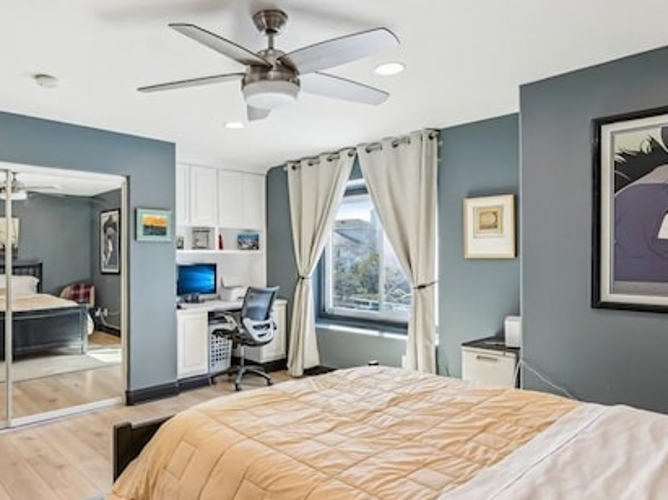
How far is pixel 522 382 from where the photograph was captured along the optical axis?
3305 millimetres

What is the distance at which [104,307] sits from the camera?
157 inches

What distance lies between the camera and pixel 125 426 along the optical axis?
1.81m

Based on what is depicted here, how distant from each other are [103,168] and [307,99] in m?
1.93

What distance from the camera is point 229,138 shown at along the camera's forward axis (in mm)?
4291

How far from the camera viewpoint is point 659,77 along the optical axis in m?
2.83

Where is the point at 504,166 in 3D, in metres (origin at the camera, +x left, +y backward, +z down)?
(-1.32, -4.04, -0.66)

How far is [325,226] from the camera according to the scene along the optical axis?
5.08m

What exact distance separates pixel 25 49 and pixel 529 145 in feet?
9.95

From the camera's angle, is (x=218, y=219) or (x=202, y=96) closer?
(x=202, y=96)

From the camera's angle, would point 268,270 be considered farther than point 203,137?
Yes

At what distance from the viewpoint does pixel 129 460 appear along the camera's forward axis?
5.92 ft

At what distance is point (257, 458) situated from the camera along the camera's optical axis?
1479 mm

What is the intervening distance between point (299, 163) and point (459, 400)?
363 cm

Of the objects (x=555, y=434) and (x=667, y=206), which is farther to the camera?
(x=667, y=206)

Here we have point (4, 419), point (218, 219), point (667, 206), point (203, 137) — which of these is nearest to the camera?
point (667, 206)

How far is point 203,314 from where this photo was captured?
15.7ft

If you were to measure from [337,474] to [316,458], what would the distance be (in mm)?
112

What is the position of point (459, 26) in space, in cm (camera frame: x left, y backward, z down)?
(-57, -239, -106)

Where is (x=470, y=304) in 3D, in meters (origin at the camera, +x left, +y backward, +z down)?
(-1.11, -4.21, 0.46)

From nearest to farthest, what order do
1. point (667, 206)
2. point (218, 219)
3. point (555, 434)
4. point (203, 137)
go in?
point (555, 434), point (667, 206), point (203, 137), point (218, 219)

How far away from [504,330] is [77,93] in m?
3.57

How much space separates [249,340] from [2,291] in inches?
87.4
